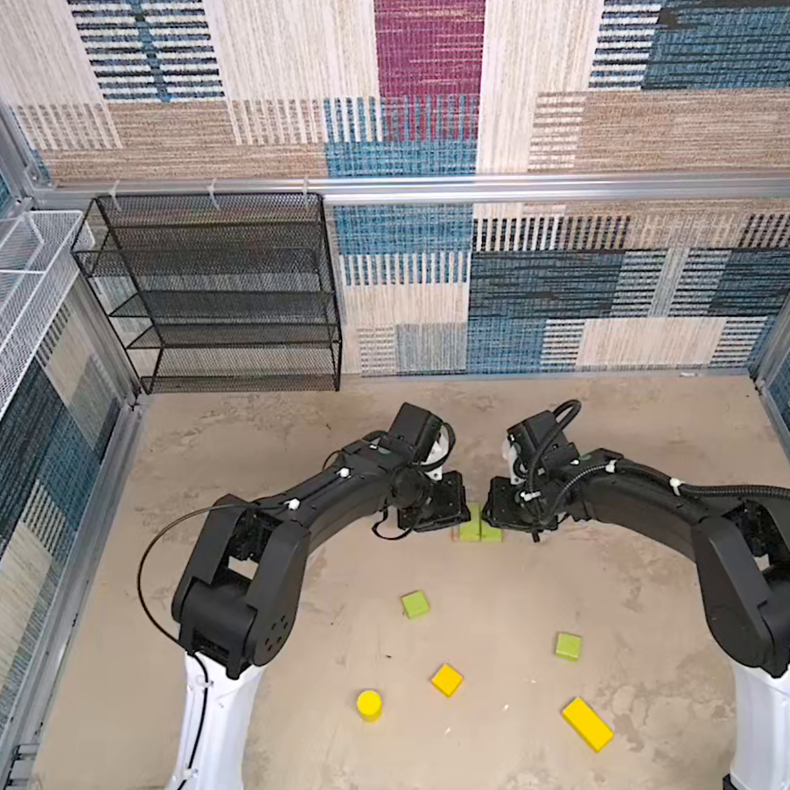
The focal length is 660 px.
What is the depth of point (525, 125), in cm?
90.9
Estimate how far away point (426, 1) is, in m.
0.780
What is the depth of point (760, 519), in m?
0.592
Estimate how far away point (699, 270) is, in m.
1.109
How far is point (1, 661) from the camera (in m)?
0.891
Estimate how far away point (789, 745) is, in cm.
60.6
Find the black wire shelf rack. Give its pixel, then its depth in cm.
(204, 295), 112.6 cm
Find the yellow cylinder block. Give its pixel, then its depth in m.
(371, 706), 0.832 m
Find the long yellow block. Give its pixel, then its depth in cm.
(578, 714), 84.6 cm
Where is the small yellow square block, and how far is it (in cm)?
(447, 680), 87.2 cm
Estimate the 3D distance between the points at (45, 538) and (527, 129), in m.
0.923
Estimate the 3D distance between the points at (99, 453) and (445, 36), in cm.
86.9
